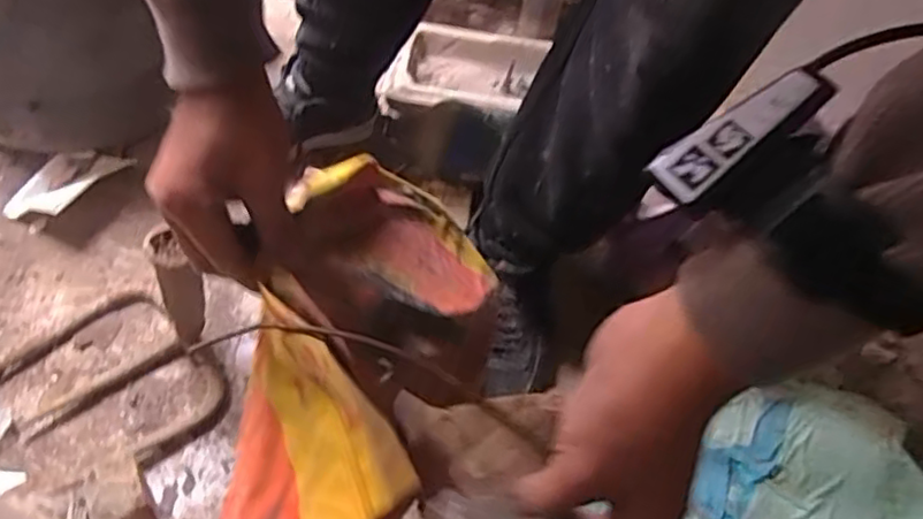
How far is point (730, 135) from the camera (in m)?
0.282
